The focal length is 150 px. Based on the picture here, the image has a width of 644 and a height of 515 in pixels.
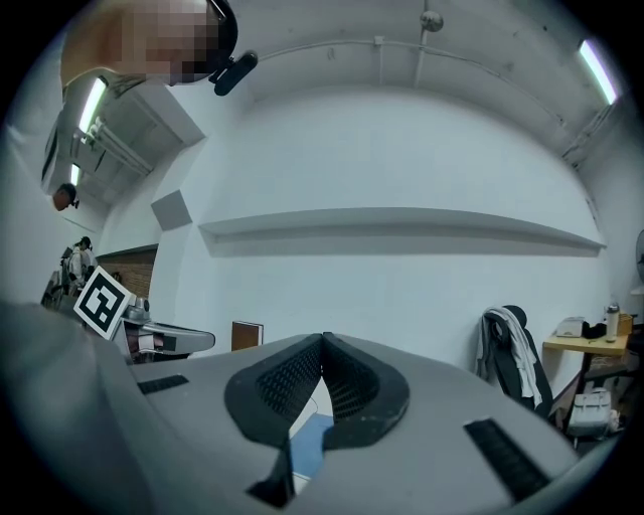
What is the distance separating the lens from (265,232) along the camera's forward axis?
794 millimetres

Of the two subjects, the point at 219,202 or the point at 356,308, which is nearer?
the point at 356,308

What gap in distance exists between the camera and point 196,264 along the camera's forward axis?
713 millimetres

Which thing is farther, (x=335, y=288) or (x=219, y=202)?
(x=219, y=202)

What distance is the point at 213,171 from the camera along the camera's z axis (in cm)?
78.0

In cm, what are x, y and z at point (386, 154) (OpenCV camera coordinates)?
(31.5, -50.5, 62.8)

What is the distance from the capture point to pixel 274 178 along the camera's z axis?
0.686 meters

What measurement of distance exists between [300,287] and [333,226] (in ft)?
1.087

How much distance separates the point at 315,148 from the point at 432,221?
0.697m

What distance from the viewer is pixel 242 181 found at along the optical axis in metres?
0.726

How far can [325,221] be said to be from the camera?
692 mm

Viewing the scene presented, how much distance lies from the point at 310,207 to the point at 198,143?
101.1cm

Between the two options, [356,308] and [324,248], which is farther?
[324,248]

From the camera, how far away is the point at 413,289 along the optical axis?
60.6cm

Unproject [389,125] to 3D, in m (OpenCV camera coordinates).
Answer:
(0.402, -0.791, 0.693)

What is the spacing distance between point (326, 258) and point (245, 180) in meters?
0.610

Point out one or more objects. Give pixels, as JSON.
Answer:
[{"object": "notebook", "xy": [310, 443]}]

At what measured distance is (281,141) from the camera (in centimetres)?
77.3
